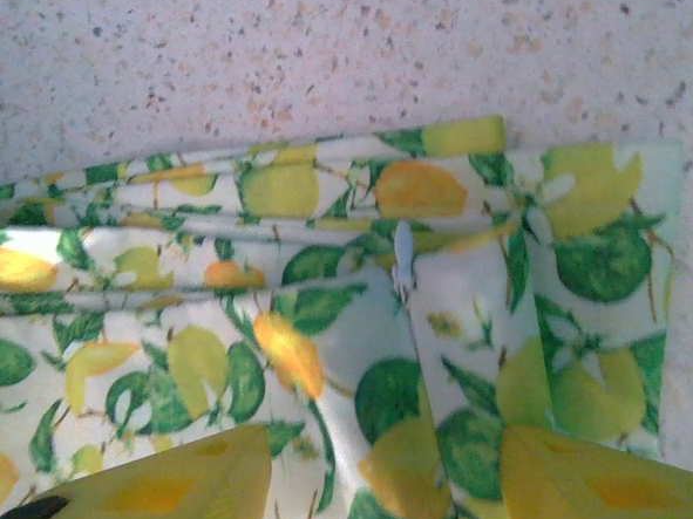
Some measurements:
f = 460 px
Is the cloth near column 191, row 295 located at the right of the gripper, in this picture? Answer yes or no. no
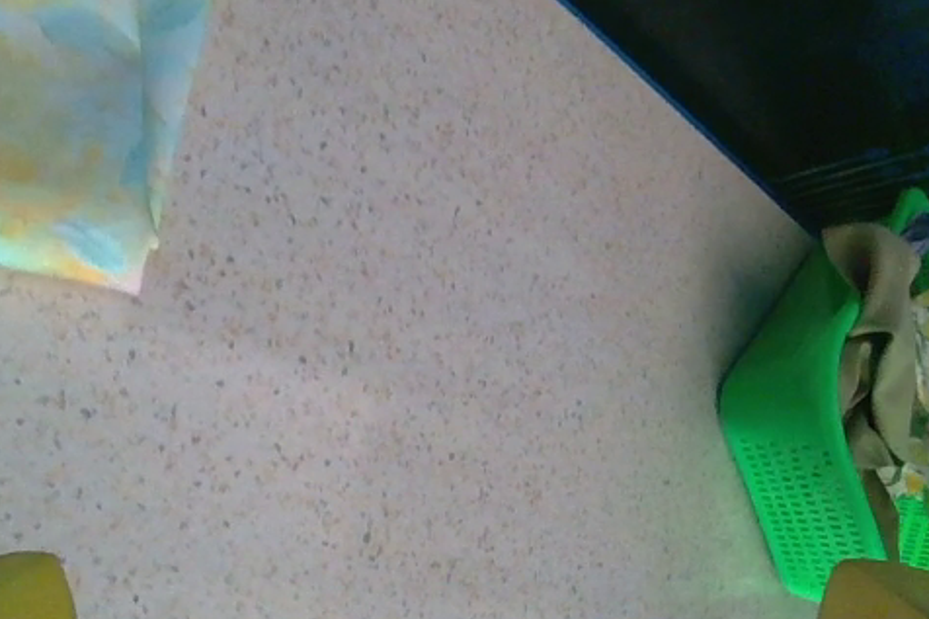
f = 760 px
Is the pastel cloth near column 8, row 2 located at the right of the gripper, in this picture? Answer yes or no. no
